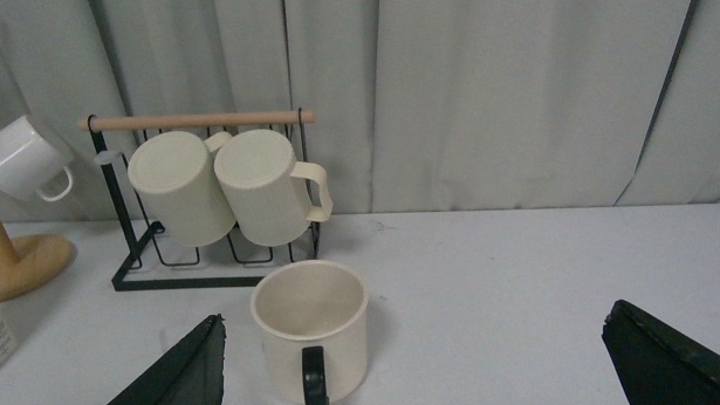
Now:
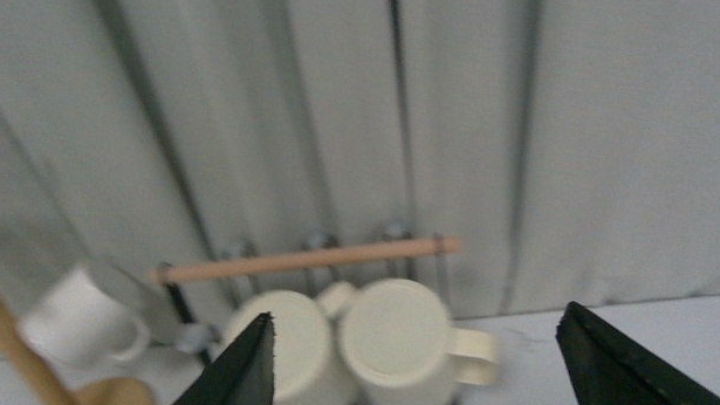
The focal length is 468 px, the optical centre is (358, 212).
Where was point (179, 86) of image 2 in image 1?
out of view
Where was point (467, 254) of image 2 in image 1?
[337, 148]
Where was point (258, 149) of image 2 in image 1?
[174, 35]
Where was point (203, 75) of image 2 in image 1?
out of view
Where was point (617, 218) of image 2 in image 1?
[447, 127]
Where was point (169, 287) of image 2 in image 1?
[93, 133]
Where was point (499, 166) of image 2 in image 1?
[357, 72]
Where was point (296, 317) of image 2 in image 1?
[185, 146]
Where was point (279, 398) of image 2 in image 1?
[163, 194]
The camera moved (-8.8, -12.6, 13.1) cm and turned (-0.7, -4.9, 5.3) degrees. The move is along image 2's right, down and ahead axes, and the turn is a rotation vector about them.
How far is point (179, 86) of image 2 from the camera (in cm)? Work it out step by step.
Same point in image 1: out of view, so can't triangulate
Depth ≈ 35.9 cm
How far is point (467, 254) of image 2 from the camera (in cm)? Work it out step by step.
Same point in image 1: (337, 148)
Lens distortion: small
Without the rotation = (337, 148) rotated by (0.7, 4.9, -5.3) degrees = (371, 143)
Parallax in y = 143 - 254 = -111 px
Pixels from centre = 143 - 212 = -69 px
Depth = (focal length × move down - pixels from centre × move ahead) / parallax = (468 × (-12.6) - (-69) × 13.1) / (-111) = (-5896.8 - (-903.9)) / (-111) = -4992.9 / (-111) = 45.0 cm
